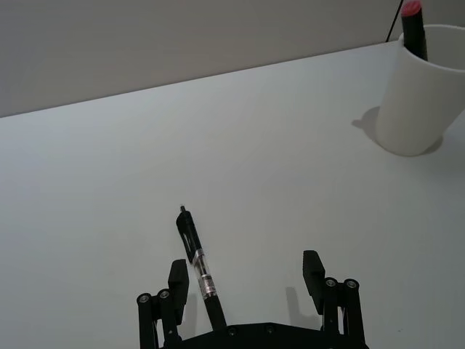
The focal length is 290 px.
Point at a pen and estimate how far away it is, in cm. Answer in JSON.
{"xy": [184, 222], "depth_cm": 26.8}
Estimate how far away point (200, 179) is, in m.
0.309
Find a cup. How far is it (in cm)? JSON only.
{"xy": [423, 99], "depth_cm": 26.3}
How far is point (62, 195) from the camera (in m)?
0.292
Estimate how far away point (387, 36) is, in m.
0.494
